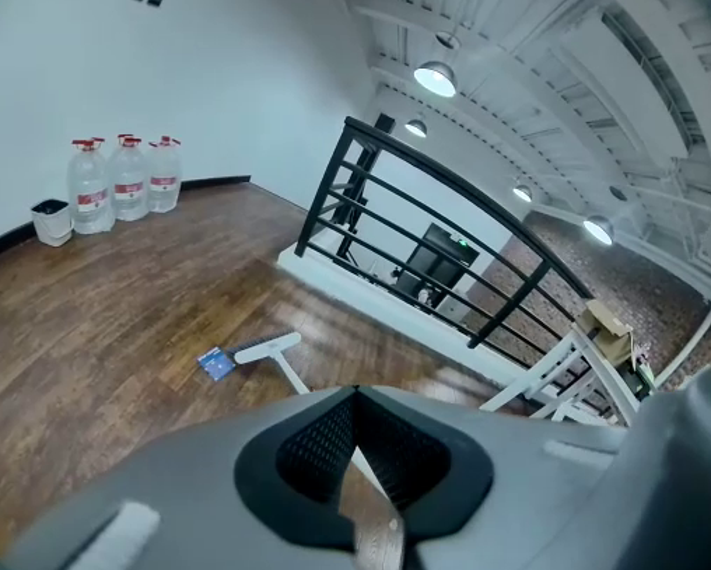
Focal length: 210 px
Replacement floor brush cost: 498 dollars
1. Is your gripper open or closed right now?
My gripper looks partly open, with a gap between the fingers that narrows to where their tips meet.
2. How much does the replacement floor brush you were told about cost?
498 dollars
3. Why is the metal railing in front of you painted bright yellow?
The railing isn't yellow; it is black.
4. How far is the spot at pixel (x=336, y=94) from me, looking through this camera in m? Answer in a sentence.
The camera is separated from the spot at pixel (x=336, y=94) by 3.11 metres.
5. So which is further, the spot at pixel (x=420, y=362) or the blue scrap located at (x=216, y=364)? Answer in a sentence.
Of the spot at pixel (x=420, y=362) and the blue scrap located at (x=216, y=364), the more remote from the camera is the spot at pixel (x=420, y=362).
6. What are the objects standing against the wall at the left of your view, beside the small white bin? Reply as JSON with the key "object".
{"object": "large clear plastic bottles"}
